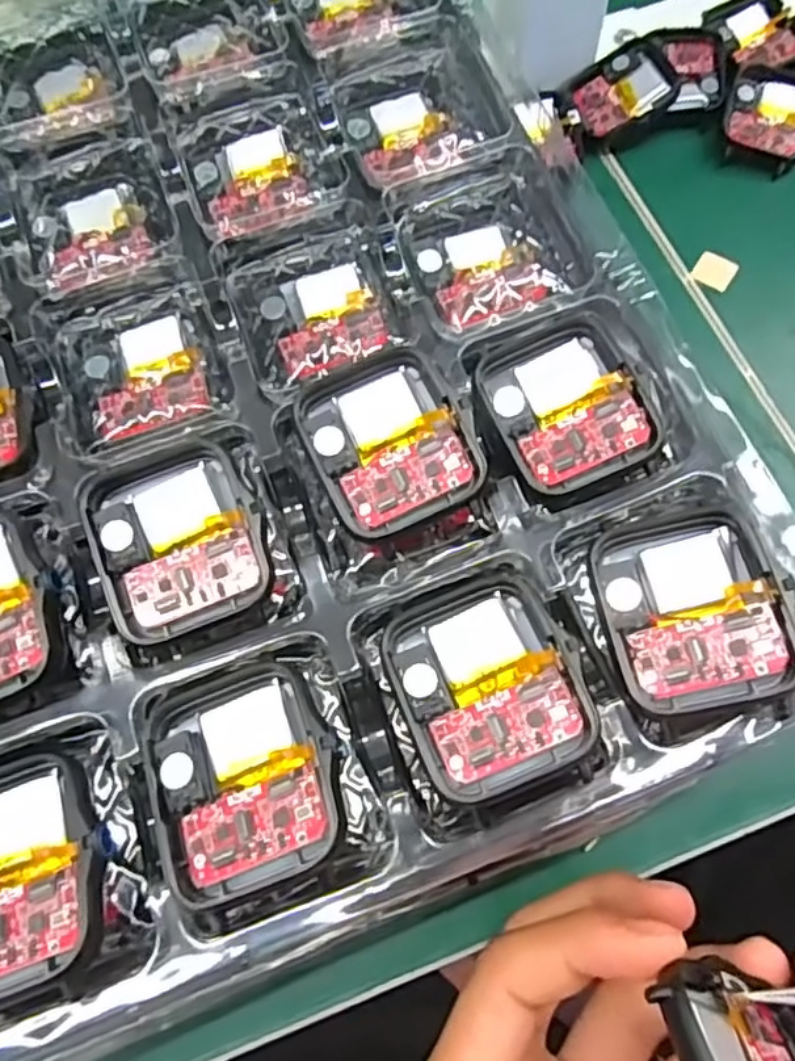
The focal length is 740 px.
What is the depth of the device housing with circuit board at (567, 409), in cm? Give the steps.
Endpoints: (485, 440), (644, 373)
Physical span ≈ 4.3 cm
Apparent span = √((644 - 485)² + (440 - 373)²) = 173 px
Depth = focal length · physical span / apparent span = 740 · 4.3 / 173 = 18.4 cm
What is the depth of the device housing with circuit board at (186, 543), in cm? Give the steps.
Endpoints: (149, 454), (211, 625)
Physical span ≈ 4.2 cm
Apparent span = √((211 - 149)² + (625 - 454)²) = 182 px
Depth = focal length · physical span / apparent span = 740 · 4.2 / 182 = 17.1 cm
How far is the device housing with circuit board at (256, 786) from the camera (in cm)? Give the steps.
Endpoints: (248, 667), (247, 895)
Physical span ≈ 4.7 cm
Apparent span = √((248 - 247)² + (895 - 667)²) = 228 px
Depth = focal length · physical span / apparent span = 740 · 4.7 / 228 = 15.3 cm
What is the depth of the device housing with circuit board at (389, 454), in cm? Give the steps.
Endpoints: (357, 364), (425, 520)
Physical span ≈ 4.1 cm
Apparent span = √((425 - 357)² + (520 - 364)²) = 170 px
Depth = focal length · physical span / apparent span = 740 · 4.1 / 170 = 17.8 cm
